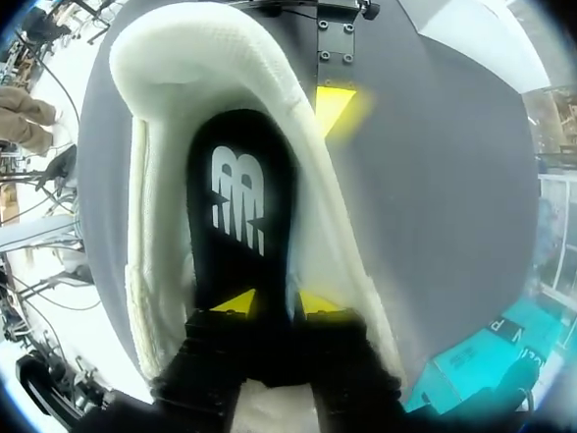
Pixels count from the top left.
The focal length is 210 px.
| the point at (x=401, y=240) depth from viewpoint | 15.1cm. |
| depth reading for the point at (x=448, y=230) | 15.2cm. |
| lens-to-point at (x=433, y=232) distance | 15.1cm. |
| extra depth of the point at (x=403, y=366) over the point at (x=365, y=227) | 2.5cm. |
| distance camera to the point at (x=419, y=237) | 15.1cm. |
